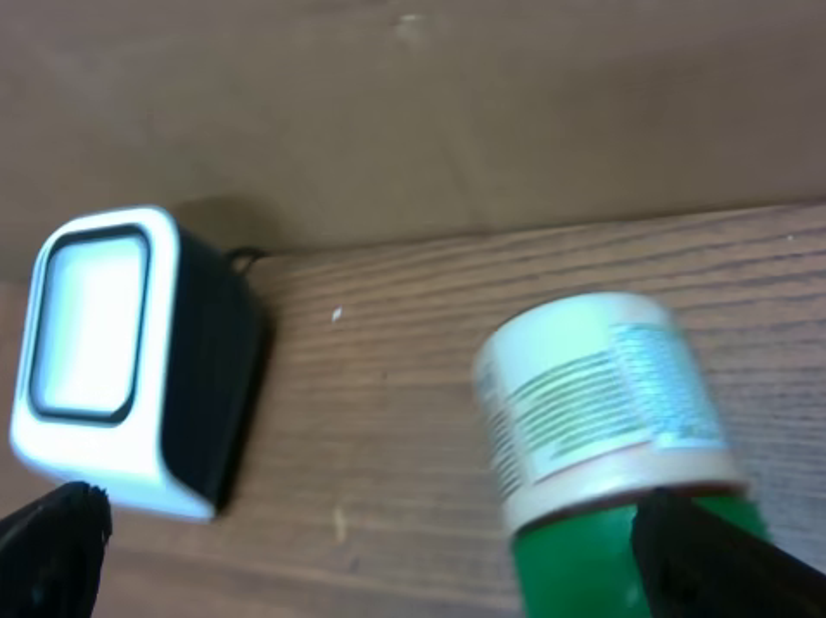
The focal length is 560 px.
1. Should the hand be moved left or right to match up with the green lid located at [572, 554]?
right
